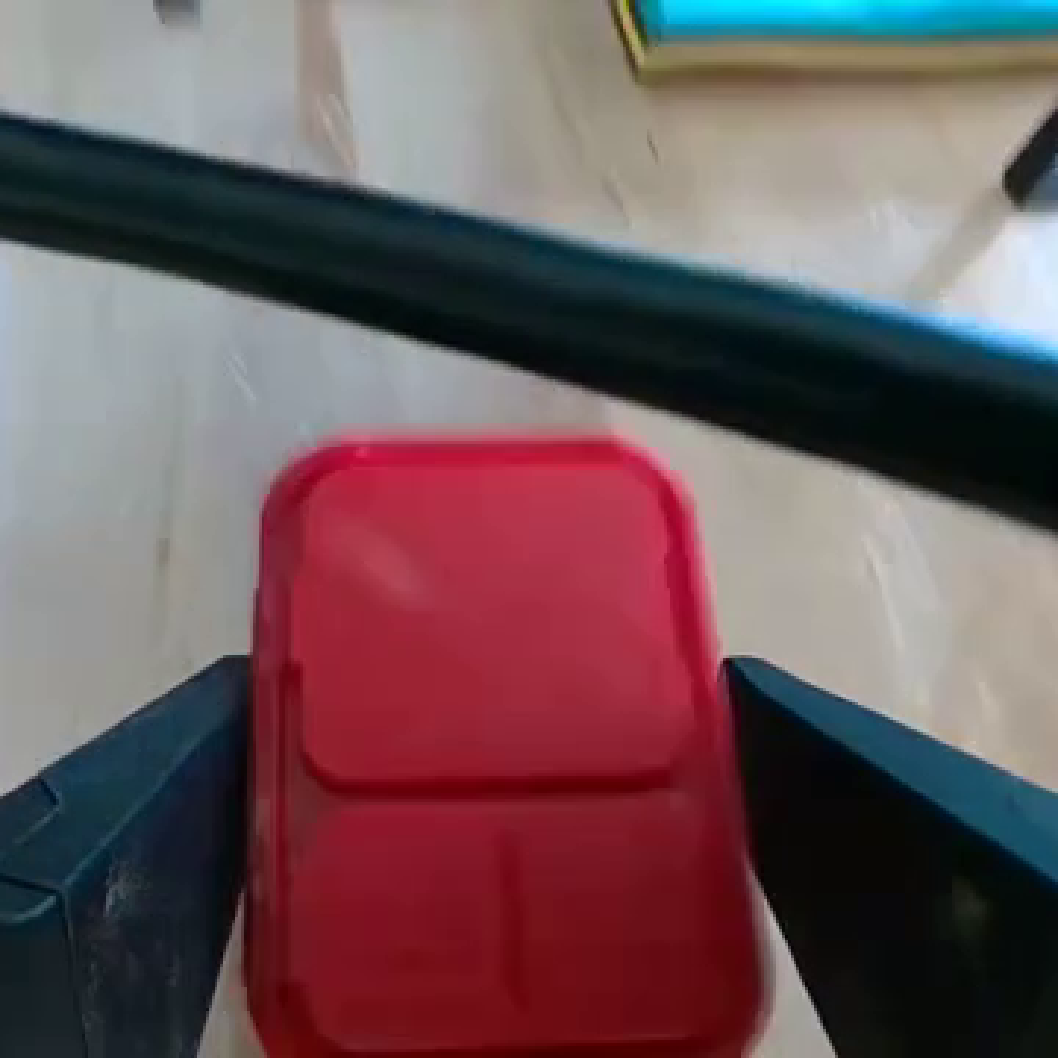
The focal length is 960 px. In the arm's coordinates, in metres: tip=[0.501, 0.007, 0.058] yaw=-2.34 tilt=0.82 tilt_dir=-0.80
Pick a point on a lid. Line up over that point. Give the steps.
Lid: pixel (304, 739)
Spot straight below the gripper: (493, 695)
Error right in the picture ~ -0.021 m
Error up in the picture ~ -0.009 m
Picture right, in the arm's axes = (cos(yaw), sin(yaw)) = (cos(-2.34), sin(-2.34)) = (-0.696, -0.718)
Picture up, in the arm's axes = (-sin(yaw), cos(yaw)) = (0.718, -0.696)
Move = error right * picture right + error up * picture up = -0.021 * (-0.696, -0.718) + (-0.009) * (0.718, -0.696) = (0.008, 0.021) m
Goal = tip + move = (0.501, 0.007) + (0.008, 0.021) = (0.509, 0.028) m
Length of the move = sqrt(0.008**2 + 0.021**2) = 0.022 m
Lined up already (within 0.02 m)? 0.022 >= 0.02, so no
